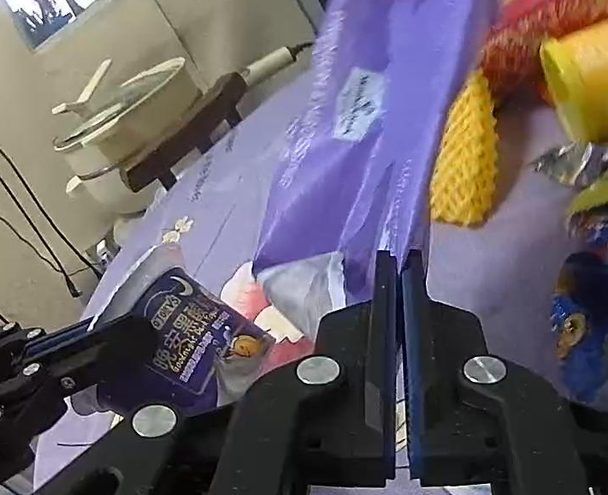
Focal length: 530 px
nearest to cam (pixel (94, 257)|pixel (551, 236)) = pixel (551, 236)
more remote of pixel (207, 353) and pixel (512, 111) = pixel (512, 111)
viewer distance to pixel (588, 110) = 23 cm
camera depth of pixel (174, 38) = 111 cm
camera depth of pixel (603, 293) = 18 cm
dist pixel (174, 38) to pixel (94, 257) = 54 cm
distance pixel (207, 353) to pixel (603, 293) = 15 cm
point-to-point distance pixel (551, 236)–pixel (512, 111) = 13 cm
